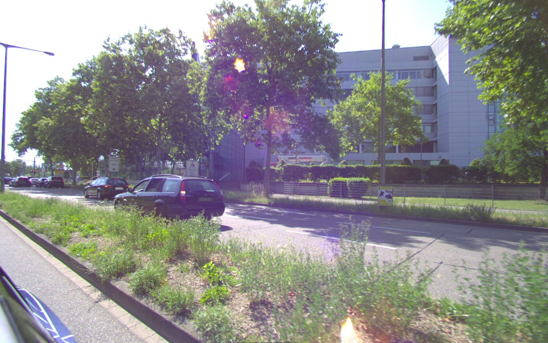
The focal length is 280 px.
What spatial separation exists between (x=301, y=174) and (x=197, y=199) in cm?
2320

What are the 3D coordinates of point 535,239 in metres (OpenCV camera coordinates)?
(7.02, 1.78, 7.53)

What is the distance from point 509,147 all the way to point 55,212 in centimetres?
2800

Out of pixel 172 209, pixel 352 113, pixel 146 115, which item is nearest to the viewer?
pixel 172 209

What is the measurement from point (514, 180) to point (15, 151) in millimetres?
79773

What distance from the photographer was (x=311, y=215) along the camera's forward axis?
12.5m

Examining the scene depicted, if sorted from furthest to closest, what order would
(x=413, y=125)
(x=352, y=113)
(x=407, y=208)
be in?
(x=352, y=113), (x=413, y=125), (x=407, y=208)

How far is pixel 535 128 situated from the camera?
828 inches

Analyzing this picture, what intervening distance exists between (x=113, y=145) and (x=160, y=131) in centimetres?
619

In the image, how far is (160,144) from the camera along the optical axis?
29.3 m

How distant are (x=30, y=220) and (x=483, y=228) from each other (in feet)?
46.5

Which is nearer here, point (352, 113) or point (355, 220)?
point (355, 220)

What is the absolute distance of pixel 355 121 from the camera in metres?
37.3

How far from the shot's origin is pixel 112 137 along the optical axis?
2893cm

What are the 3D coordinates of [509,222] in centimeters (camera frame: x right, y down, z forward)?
(809, 169, 958)

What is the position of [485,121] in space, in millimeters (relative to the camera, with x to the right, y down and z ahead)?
(39224, -8583, 51749)

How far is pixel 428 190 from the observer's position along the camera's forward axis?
27371 millimetres

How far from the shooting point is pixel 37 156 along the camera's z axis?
204 feet

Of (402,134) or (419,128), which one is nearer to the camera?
(419,128)

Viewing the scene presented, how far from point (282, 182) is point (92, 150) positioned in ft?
90.2

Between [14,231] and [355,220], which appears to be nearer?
[14,231]

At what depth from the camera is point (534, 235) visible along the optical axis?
813 cm

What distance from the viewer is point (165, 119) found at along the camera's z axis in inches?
1096
